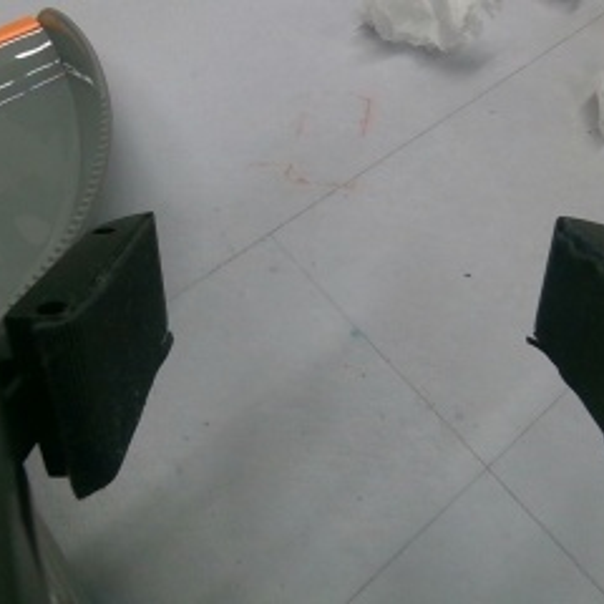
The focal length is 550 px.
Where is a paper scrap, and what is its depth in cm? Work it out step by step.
Position in the image: (431, 23)
Endpoints: (371, 26), (481, 26)
Span in the image = 481 − 371 = 110 px
Real span ≈ 4.3 cm
Distance = focal length × real span ÷ span in the image = 550 × 4.3 ÷ 110 = 21.5 cm
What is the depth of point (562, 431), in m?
0.142
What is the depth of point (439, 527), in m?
0.131
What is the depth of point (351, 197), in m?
0.177
